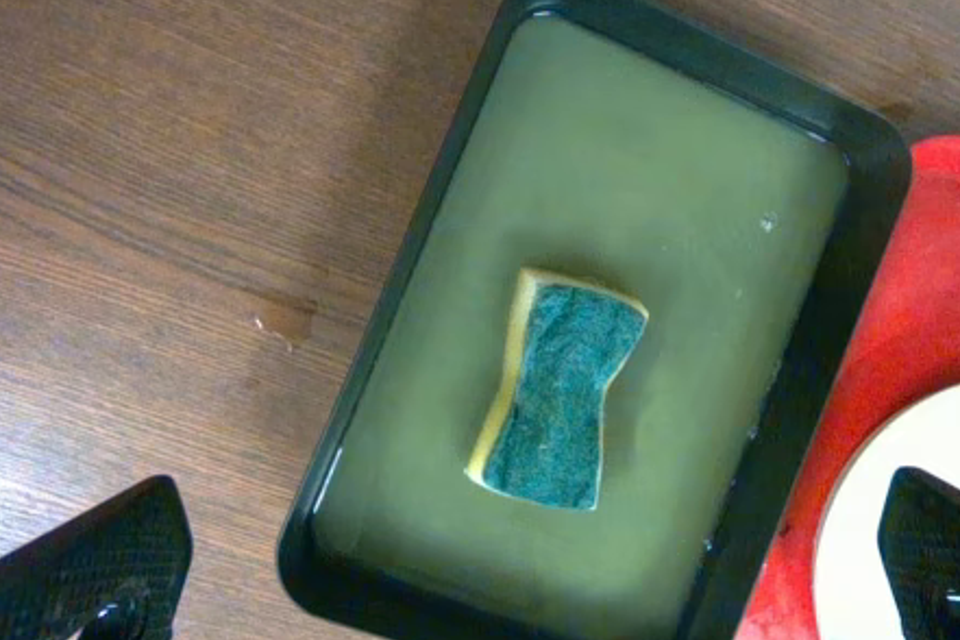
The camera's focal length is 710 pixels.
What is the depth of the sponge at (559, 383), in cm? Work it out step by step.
Actual span ≈ 9.0 cm
Opposite edges: (528, 499), (586, 284)
Span in the image = √((586 - 528)² + (499 - 284)²) = 223 px
Depth = focal length × actual span / span in the image = 710 × 9.0 / 223 = 28.7 cm
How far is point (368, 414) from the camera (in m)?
0.304
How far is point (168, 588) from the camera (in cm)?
9.1
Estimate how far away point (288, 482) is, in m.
0.303
